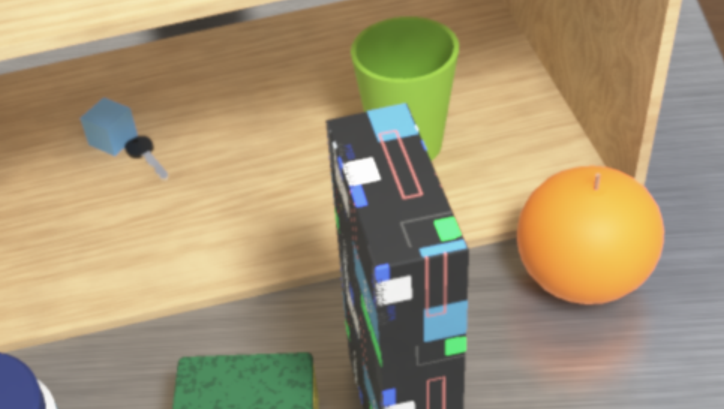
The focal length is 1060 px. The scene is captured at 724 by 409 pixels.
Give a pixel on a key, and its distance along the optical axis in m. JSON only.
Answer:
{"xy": [144, 150], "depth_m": 0.718}

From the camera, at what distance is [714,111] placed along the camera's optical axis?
728mm

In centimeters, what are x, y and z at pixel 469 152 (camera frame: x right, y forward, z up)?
(7.0, 70.4, 3.4)

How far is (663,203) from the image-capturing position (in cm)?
67.2

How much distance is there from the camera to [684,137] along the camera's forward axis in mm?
712

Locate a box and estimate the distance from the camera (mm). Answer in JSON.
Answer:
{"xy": [402, 295], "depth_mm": 422}

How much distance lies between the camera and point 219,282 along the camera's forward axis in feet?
2.08

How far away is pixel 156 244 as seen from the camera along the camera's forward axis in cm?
65.9

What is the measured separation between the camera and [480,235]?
0.65 metres

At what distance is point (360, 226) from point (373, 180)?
0.082 ft

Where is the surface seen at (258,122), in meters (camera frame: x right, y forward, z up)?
(-0.072, 0.737, 0.058)

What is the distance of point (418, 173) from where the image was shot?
443 mm

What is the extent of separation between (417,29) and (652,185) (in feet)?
0.58

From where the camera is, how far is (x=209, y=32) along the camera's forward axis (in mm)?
816

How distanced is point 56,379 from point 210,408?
118 millimetres

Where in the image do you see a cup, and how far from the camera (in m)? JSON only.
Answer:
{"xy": [406, 59], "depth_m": 0.694}
